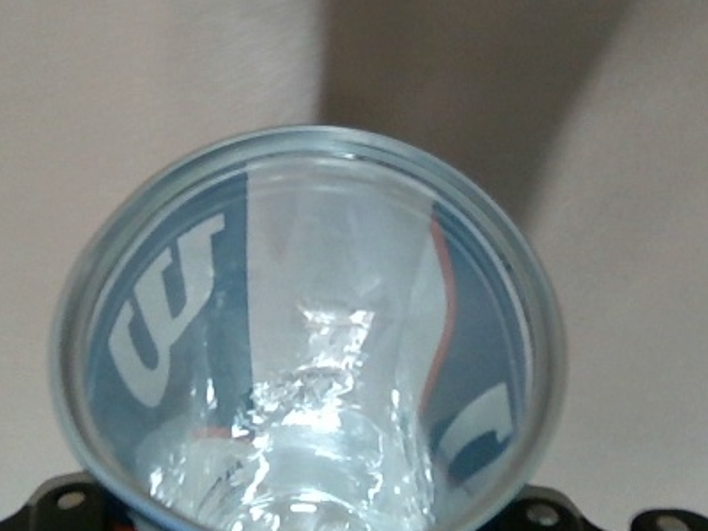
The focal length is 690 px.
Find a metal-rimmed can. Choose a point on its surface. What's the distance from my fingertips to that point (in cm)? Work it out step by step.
Where the fingertips would meet: pixel (304, 463), depth ≈ 16.4 cm
Metal-rimmed can: pixel (308, 354), depth ≈ 16.6 cm
Forward = object depth − fingertip depth = 16.6 − 16.4 = 0.2 cm
Right of the fingertips ≈ 0.1 cm
Down from the fingertips ≈ -2.6 cm
Distance = √(forward² + right² + down²) = √(0.2² + 0.1² + (-2.6)²) = 2.6 cm
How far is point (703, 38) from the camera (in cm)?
16.8
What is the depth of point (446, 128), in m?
0.198
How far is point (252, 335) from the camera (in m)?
0.160
